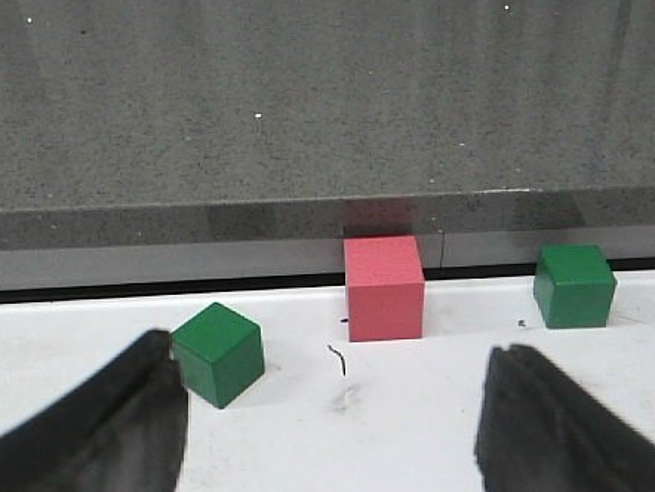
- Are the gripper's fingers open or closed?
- The gripper's fingers are open, with a wide gap between them.
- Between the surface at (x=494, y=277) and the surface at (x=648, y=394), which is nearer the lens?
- the surface at (x=648, y=394)
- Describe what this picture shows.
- Two green cubes and a red cube sit on a white surface in front of a dark grey speckled slab, with two dark gripper fingers in the foreground.
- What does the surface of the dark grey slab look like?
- It is speckled with small dark flecks and a few bright spots.
